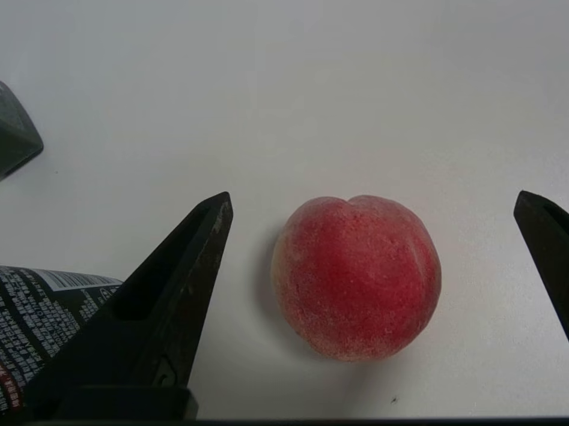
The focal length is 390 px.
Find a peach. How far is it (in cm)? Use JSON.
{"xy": [354, 266], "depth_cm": 14.4}
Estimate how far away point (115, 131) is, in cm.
24.9
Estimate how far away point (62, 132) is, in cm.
25.4
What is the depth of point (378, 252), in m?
0.146
